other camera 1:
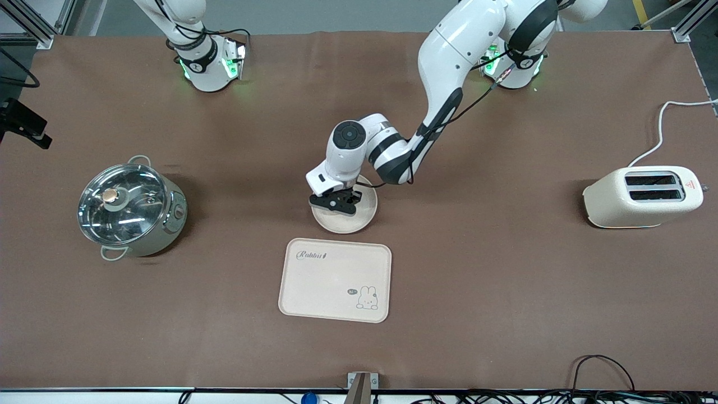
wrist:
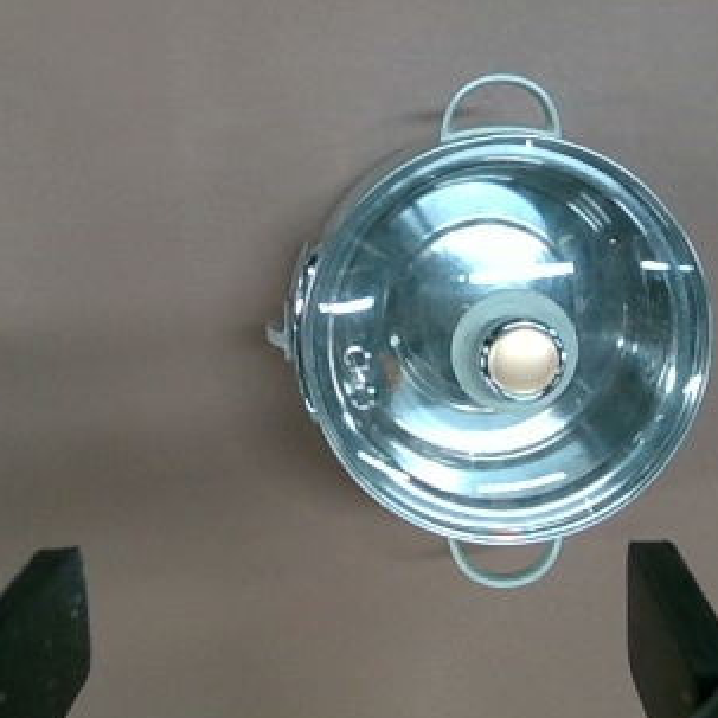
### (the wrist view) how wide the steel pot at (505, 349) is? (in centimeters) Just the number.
25.2

